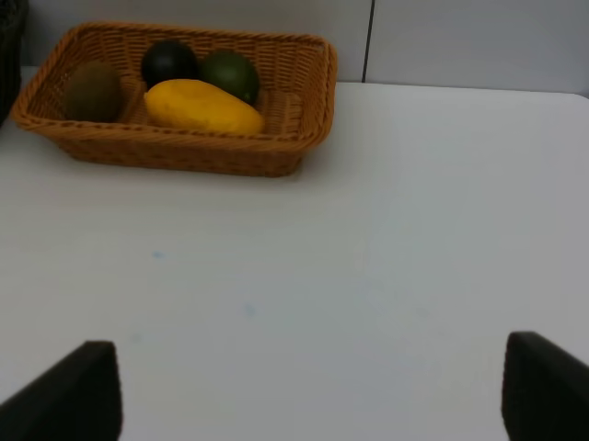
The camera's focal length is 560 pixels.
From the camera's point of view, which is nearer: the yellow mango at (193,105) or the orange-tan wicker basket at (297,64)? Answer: The yellow mango.
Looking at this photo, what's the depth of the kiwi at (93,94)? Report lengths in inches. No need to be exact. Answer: 22 in.
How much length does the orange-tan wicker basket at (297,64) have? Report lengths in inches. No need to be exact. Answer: 12 in.
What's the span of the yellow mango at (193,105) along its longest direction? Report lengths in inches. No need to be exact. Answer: 4 in.
